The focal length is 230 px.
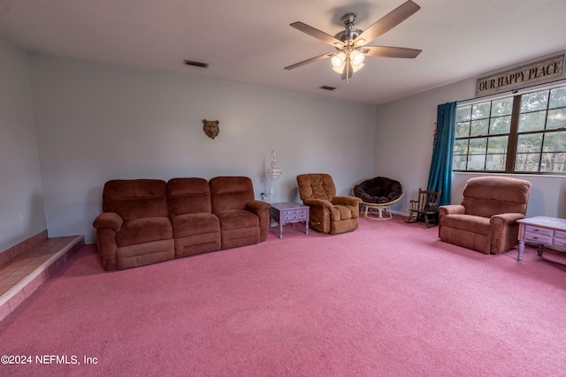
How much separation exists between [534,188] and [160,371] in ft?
16.6

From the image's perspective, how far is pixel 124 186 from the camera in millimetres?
3182

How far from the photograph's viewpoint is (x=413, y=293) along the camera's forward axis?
7.06ft

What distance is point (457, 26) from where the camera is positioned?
2.45 meters

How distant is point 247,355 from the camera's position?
1.46m

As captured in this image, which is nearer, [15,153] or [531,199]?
[15,153]

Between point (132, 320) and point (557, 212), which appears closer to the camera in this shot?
point (132, 320)

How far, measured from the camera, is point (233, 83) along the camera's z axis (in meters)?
4.17

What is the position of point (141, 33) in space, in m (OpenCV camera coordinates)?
(-1.58, -1.75, 2.56)

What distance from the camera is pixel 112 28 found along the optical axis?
248cm

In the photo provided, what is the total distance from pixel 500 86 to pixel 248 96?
4179mm

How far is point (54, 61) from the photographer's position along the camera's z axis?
3.12 meters

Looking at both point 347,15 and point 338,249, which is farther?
point 338,249

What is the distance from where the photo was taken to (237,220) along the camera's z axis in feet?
10.8

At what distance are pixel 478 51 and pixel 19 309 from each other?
566 cm

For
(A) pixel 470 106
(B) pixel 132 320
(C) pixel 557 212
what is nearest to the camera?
(B) pixel 132 320

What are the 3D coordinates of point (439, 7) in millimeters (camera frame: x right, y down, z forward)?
(1472, -1700, 2141)

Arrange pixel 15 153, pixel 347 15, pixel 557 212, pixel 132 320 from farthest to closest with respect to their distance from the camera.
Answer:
pixel 557 212
pixel 15 153
pixel 347 15
pixel 132 320

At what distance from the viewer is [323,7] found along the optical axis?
2.14 meters

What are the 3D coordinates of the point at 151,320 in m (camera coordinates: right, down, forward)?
(-1.02, 1.03, 1.78)

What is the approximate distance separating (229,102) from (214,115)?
1.21 ft

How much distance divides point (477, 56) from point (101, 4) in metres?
4.47

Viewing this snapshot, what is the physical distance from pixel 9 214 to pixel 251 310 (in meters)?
3.03
